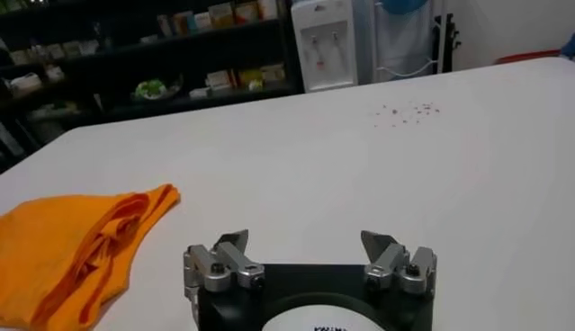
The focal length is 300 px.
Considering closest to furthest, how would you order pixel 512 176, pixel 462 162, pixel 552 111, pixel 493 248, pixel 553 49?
pixel 493 248, pixel 512 176, pixel 462 162, pixel 552 111, pixel 553 49

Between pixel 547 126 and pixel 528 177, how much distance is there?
12.9 cm

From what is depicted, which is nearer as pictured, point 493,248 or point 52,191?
point 493,248

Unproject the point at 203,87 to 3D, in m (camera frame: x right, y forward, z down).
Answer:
(-0.596, 2.135, -0.554)

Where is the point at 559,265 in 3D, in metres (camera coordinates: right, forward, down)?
(0.233, 0.250, 0.086)

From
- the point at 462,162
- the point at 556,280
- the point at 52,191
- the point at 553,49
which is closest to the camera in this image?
the point at 556,280

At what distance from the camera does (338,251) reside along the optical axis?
0.310m

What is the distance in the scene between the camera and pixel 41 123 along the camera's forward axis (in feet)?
7.809

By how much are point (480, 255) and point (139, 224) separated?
0.409 meters

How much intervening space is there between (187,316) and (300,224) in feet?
0.496

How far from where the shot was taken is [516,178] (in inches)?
13.47

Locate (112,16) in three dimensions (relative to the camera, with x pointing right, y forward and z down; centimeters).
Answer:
(-115.8, 198.5, -98.7)

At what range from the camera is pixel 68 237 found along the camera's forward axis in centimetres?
38.5

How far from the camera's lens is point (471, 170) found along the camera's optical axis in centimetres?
37.0

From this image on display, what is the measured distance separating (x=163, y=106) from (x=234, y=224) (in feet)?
5.943

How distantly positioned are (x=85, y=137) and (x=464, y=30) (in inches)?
76.74

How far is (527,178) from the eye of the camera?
0.339 m

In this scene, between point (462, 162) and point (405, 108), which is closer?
point (462, 162)

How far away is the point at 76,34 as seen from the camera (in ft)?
6.862

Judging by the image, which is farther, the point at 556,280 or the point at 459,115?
the point at 459,115

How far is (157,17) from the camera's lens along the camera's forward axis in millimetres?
1883

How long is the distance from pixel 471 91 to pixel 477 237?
0.359 meters

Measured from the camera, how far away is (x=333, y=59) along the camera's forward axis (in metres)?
1.580
